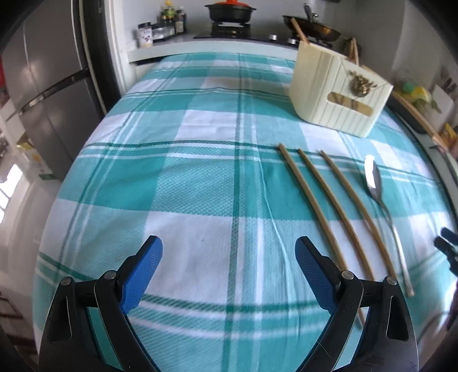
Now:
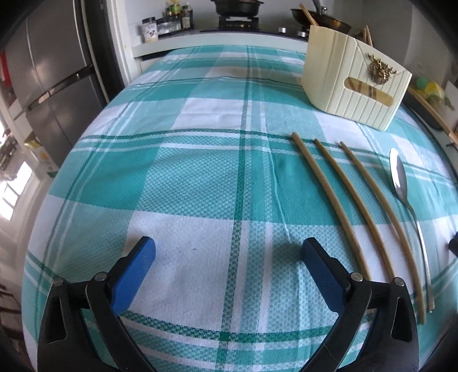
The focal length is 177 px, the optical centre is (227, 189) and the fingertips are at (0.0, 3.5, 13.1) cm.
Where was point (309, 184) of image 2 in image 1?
[292, 187]
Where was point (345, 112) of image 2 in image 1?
[327, 123]
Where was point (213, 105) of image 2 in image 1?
[209, 118]
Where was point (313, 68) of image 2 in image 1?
[300, 83]
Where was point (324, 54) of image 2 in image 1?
[310, 71]
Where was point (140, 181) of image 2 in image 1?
[152, 186]
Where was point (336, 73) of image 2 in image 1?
[320, 89]
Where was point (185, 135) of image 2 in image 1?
[188, 146]
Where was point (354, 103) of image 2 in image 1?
[336, 115]
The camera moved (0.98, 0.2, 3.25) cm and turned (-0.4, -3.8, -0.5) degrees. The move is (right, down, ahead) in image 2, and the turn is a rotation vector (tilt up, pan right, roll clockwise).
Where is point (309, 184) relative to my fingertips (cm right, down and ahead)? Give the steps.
In image 1: (292, 187)
Lens distortion: small
Corrected for the turn = (292, 187) rotated by (0.4, 3.8, 0.5) degrees = (306, 186)
Disparity in x = 306 − 309 = -3 px, too small to triangulate
Estimated depth ≈ 13.6 cm
Right of the camera ≈ 6.8 cm
Down from the camera ≈ -0.4 cm
Offset = (right, down, depth) − fingertips = (6.8, -0.4, 13.6) − (0.0, 3.5, 13.1) = (6.8, -3.9, 0.5) cm
If I closed now, would that point be between the fingertips? no
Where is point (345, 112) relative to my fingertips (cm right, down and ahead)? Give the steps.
In image 1: (327, 123)
Lens distortion: too large to triangulate
Estimated depth ≈ 19.5 cm
Right of the camera ≈ 16.9 cm
Down from the camera ≈ -11.0 cm
Offset = (right, down, depth) − fingertips = (16.9, -11.0, 19.5) − (0.0, 3.5, 13.1) = (16.9, -14.5, 6.4) cm
If I closed now, would that point be between the fingertips? no
